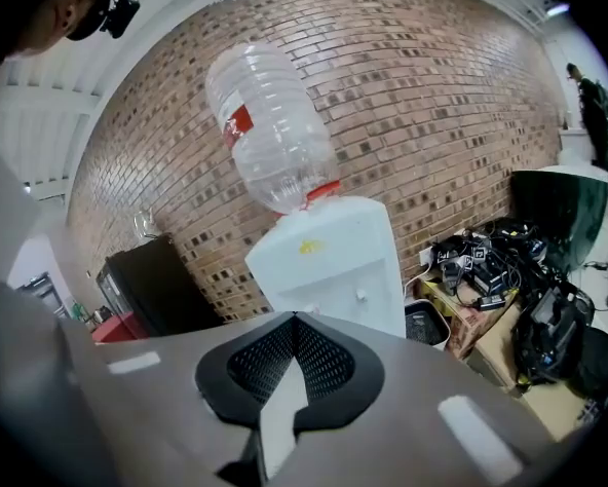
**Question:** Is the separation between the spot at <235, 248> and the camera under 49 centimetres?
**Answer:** No.

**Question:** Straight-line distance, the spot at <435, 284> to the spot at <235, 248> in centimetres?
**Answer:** 100.6 centimetres.

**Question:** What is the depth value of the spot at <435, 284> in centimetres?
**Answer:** 60.8 centimetres.

